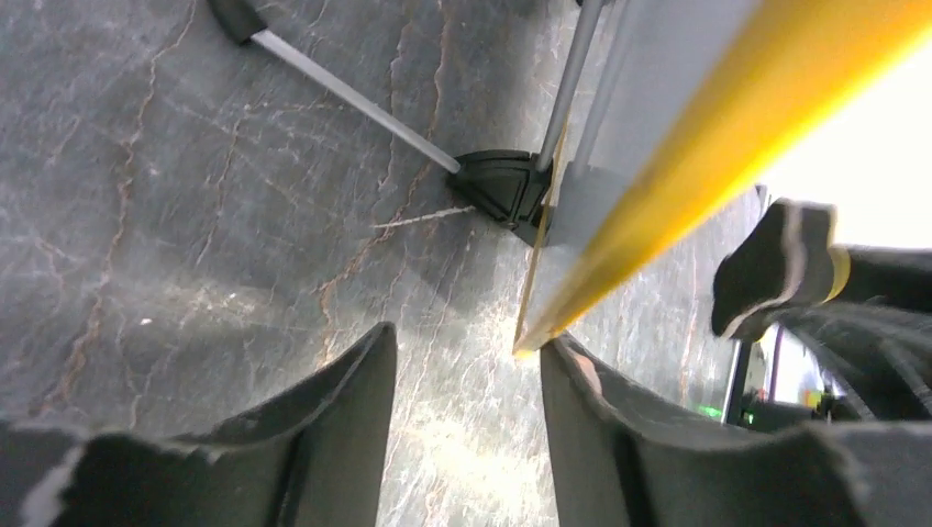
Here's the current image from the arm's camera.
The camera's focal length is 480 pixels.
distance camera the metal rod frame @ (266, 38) Close to 0.145 m.
